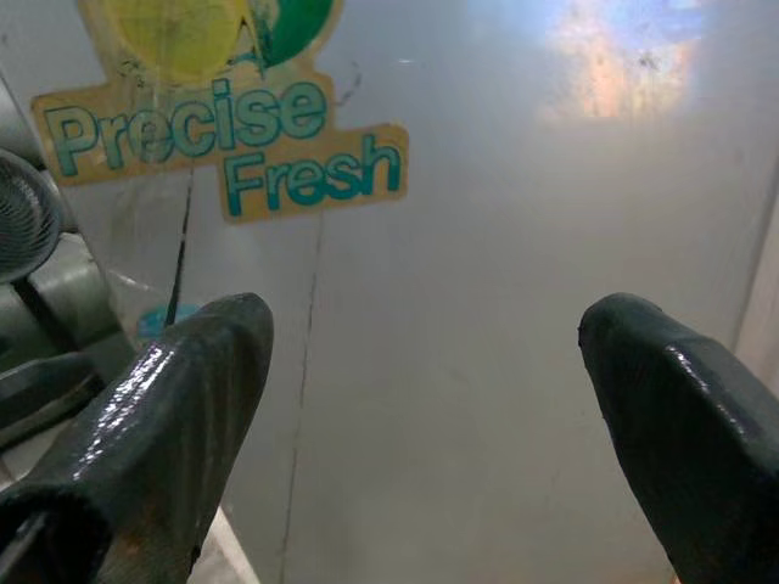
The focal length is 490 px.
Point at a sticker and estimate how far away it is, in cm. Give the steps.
Position in the image: (214, 84)
Opposite edges: (34, 111), (334, 111)
Size in the image = 334 - 34 = 300 px
Actual size ≈ 13.8 cm
Distance from the camera = focal length * actual size / size in the image = 490 * 13.8 / 300 = 22.5 cm
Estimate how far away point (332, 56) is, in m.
0.233
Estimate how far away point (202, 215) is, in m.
0.258
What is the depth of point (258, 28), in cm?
21.9
